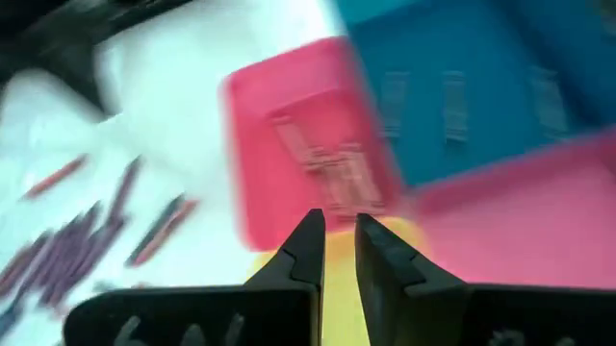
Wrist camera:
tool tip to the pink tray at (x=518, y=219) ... 8.9 inches
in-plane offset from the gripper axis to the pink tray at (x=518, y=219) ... right by 6.5 inches and down by 2.8 inches
